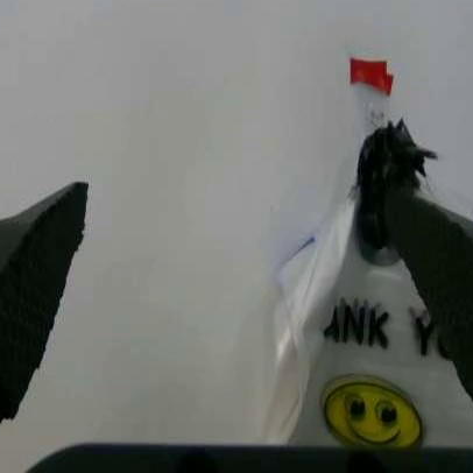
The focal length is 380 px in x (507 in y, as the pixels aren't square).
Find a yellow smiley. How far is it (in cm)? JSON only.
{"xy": [369, 411], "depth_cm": 46.5}
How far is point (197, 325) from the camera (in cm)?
46.9
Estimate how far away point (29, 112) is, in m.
0.447
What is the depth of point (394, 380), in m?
0.460
